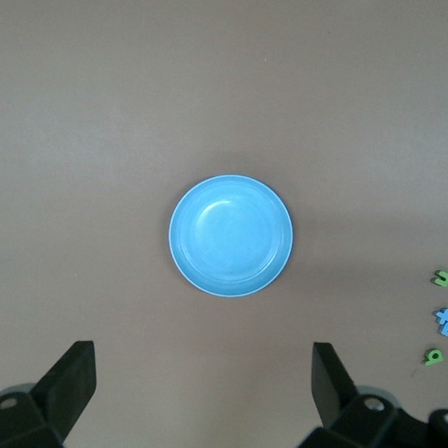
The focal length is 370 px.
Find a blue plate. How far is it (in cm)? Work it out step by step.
Location: (230, 229)
Opposite edges: (169, 236), (292, 236)
Apparent size = 292 - 169 = 123 px
Actual size ≈ 20.0 cm
Distance = focal length × actual size / apparent size = 370 × 20.0 / 123 = 60.2 cm
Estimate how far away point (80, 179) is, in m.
0.606
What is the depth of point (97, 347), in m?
0.642
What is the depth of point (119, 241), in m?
0.619
